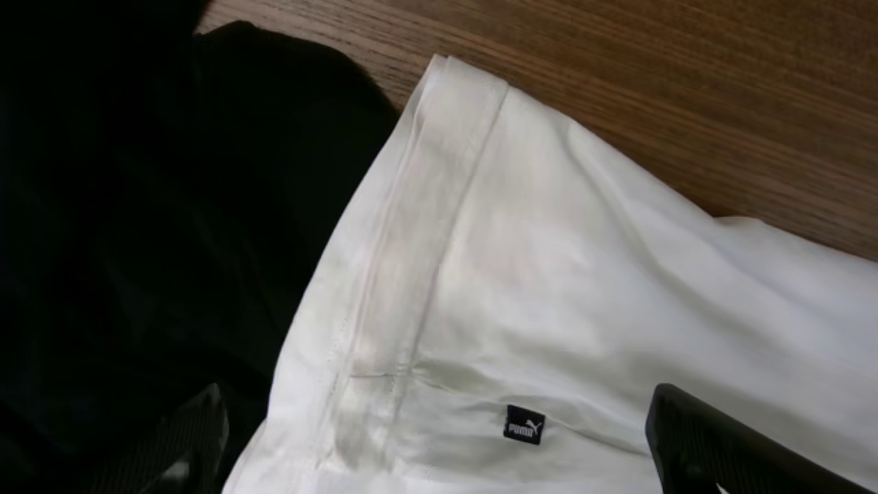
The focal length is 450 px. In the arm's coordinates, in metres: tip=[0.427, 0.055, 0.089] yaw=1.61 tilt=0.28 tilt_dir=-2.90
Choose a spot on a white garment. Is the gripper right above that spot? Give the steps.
White garment: pixel (531, 286)
Spot straight below the gripper: (450, 293)
Offset right in the image ≈ 0.034 m
Offset up in the image ≈ 0.001 m
Image right, in the arm's axes = (cos(yaw), sin(yaw)) = (cos(1.61), sin(1.61)) = (-0.039, 0.999)
Image up, in the arm's axes = (-sin(yaw), cos(yaw)) = (-0.999, -0.039)
Move = offset right × image right + offset up × image up = 0.034 × (-0.039, 0.999) + 0.001 × (-0.999, -0.039) = (-0.002, 0.034) m
New position = tip + move = (0.427, 0.055) + (-0.002, 0.034) = (0.425, 0.089) m
Length of the move = √((-0.002)² + 0.034²) = 0.034 m
Lined up (within 0.02 m)? 0.034 ≥ 0.02, so no
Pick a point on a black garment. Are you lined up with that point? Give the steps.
Black garment: pixel (190, 144)
Spot straight below the gripper: (450, 293)
Offset right in the image ≈ -0.096 m
Offset up in the image ≈ 0.058 m
Image right, in the arm's axes = (cos(yaw), sin(yaw)) = (cos(1.61), sin(1.61)) = (-0.039, 0.999)
Image up, in the arm's axes = (-sin(yaw), cos(yaw)) = (-0.999, -0.039)
Move = offset right × image right + offset up × image up = -0.096 × (-0.039, 0.999) + 0.058 × (-0.999, -0.039) = (-0.054, -0.098) m
New position = tip + move = (0.427, 0.055) + (-0.054, -0.098) = (0.373, -0.043) m
Length of the move = √((-0.054)² + (-0.098)²) = 0.112 m
Lined up (within 0.02 m)? 0.112 ≥ 0.02, so no
